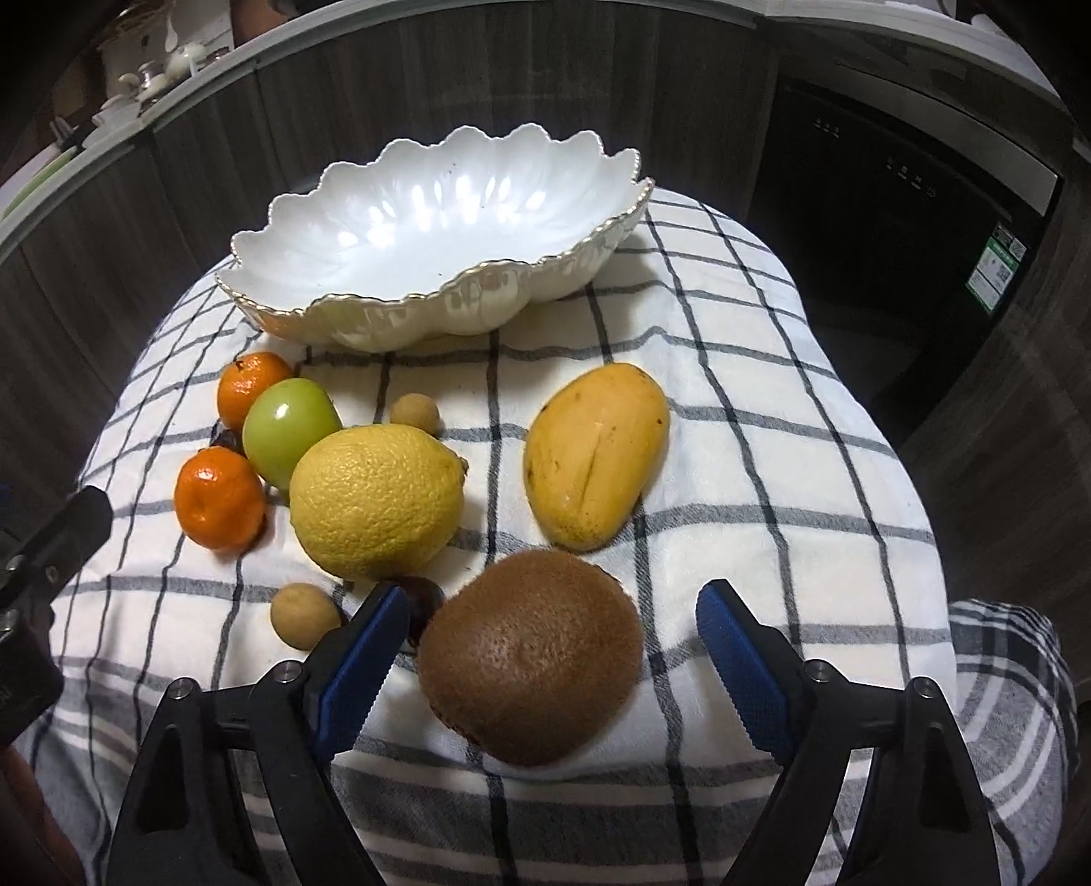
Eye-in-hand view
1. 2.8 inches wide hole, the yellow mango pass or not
yes
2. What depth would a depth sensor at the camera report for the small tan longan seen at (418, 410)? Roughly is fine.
7 inches
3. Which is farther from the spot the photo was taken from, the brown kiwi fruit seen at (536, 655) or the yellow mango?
the yellow mango
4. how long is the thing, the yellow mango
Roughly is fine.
3 inches
